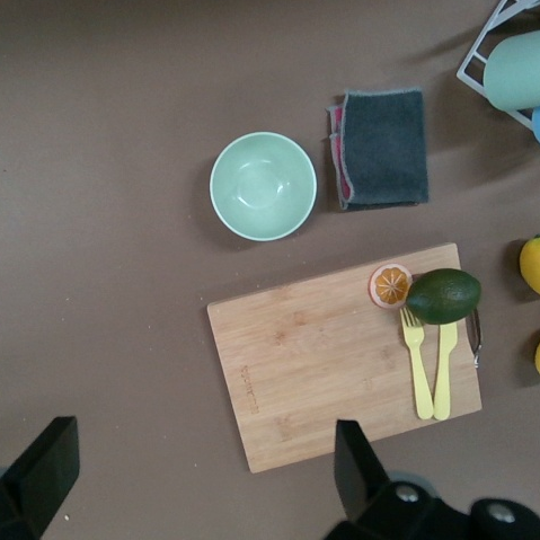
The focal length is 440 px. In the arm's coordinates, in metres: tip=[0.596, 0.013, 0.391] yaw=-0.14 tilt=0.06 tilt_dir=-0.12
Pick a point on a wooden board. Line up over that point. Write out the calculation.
Wooden board: pixel (328, 360)
Going straight down, the gripper lands at: (210, 283)
Error right in the image ~ 0.151 m
Error up in the image ~ -0.103 m
Image right, in the arm's axes = (cos(yaw), sin(yaw)) = (cos(-0.14), sin(-0.14)) = (0.990, -0.140)
Image up, in the arm's axes = (-sin(yaw), cos(yaw)) = (0.140, 0.990)
Move = error right * image right + error up * image up = 0.151 * (0.990, -0.140) + (-0.103) * (0.140, 0.990) = (0.135, -0.123) m
Target = tip + move = (0.596, 0.013) + (0.135, -0.123) = (0.731, -0.110) m
Distance to move = sqrt(0.135**2 + (-0.123)**2) = 0.183 m
Lined up before moving (within 0.02 m)? 0.183 >= 0.02, so no
